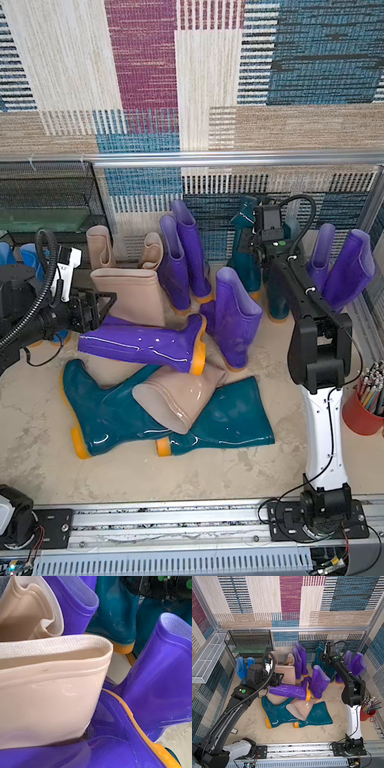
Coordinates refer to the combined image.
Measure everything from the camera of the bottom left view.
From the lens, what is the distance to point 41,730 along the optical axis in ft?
0.813

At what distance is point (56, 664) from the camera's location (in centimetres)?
18.6

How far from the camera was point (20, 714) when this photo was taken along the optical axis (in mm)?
215

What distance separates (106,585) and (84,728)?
1.080 feet

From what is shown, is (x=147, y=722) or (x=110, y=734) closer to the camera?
(x=110, y=734)

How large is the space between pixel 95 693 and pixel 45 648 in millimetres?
71

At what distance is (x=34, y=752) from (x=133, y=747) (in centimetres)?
12.6

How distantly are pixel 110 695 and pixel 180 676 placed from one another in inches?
4.77

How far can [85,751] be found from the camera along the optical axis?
268 millimetres

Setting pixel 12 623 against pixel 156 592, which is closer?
pixel 12 623

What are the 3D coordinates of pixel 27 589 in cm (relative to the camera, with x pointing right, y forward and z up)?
(-9.7, 29.0, 10.9)

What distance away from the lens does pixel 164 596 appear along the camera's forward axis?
0.419m

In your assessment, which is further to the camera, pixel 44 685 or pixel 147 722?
pixel 147 722

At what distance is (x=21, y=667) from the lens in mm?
179

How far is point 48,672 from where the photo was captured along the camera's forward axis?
0.188 meters

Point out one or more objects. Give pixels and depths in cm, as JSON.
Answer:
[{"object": "standing teal boot", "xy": [113, 605], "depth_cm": 50.6}]

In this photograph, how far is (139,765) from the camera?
26.8 centimetres

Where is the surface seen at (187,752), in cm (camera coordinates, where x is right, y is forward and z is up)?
(22.1, 55.3, -18.1)
